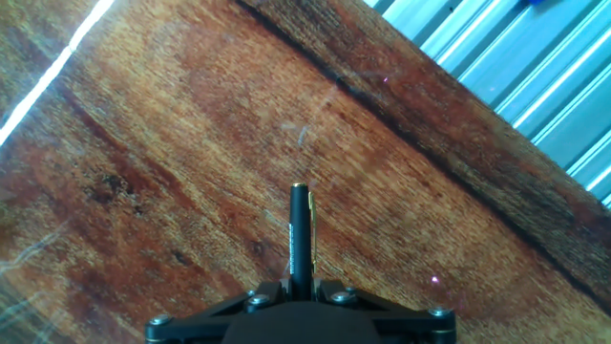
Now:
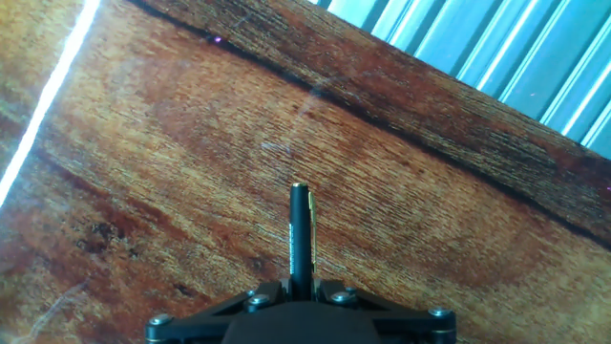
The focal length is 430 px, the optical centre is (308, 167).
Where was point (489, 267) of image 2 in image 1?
[483, 302]
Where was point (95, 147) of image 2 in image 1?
[123, 100]
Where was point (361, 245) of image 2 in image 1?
[363, 252]
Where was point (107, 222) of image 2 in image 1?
[119, 175]
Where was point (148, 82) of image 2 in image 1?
[188, 48]
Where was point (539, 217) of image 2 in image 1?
[545, 265]
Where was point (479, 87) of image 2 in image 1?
[515, 125]
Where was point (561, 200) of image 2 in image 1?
[570, 253]
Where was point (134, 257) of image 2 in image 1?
[138, 215]
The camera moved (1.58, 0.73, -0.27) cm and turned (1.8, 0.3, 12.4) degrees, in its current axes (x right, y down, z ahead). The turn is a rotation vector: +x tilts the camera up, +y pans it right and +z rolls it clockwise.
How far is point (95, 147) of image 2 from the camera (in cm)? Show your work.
Match in image 1: (123, 100)
Lens distortion: small
Corrected for the turn = (123, 100) rotated by (-1.8, -0.3, -12.4) degrees = (112, 155)
Shift in x = 112 − 95 = 17 px
Pixels from centre = 112 − 308 = -196 px
Depth = (focal length × move right − pixels from centre × move ahead) ÷ shift = (430 × 1.58 − (-196) × (-0.27)) ÷ 17 = (679.4 − 52.92) ÷ 17 = 626.48 ÷ 17 = 36.9 cm
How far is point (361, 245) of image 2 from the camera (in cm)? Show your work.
Match in image 1: (363, 252)
Lens distortion: small
Corrected for the turn = (363, 252) rotated by (-1.8, -0.3, -12.4) degrees = (380, 252)
Shift in x = 380 − 361 = 19 px
Pixels from centre = 380 − 308 = 72 px
Depth = (focal length × move right − pixels from centre × move ahead) ÷ shift = (430 × 1.58 − 72 × (-0.27)) ÷ 19 = (679.4 − (-19.44)) ÷ 19 = 698.84 ÷ 19 = 36.8 cm
